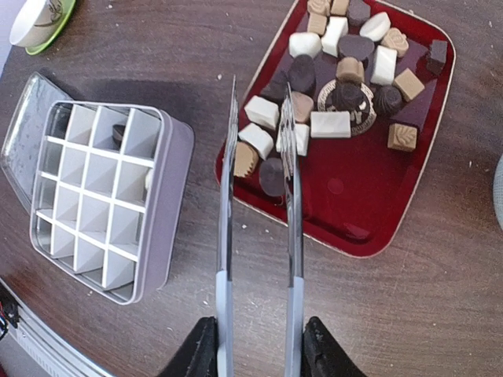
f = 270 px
Splitting the image down the middle, would the right piece hold less or more of the red tray seen at <358, 182> than the left piece? more
Would shoving the red tray seen at <358, 182> rightward bring it closer to the middle of the picture? no
